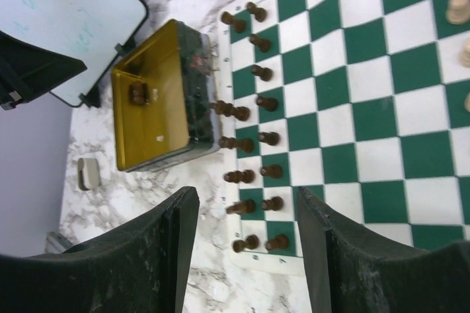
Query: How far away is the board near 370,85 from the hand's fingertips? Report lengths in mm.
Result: About 178 millimeters from the board near 370,85.
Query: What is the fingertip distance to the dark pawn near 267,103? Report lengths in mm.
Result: About 180 millimeters.
